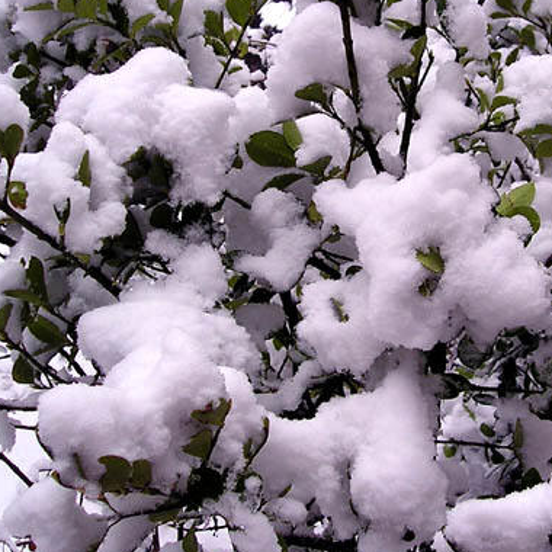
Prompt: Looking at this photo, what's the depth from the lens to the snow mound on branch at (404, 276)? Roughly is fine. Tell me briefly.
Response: Maybe 68 cm.

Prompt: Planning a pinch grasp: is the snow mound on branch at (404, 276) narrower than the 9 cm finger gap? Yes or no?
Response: no

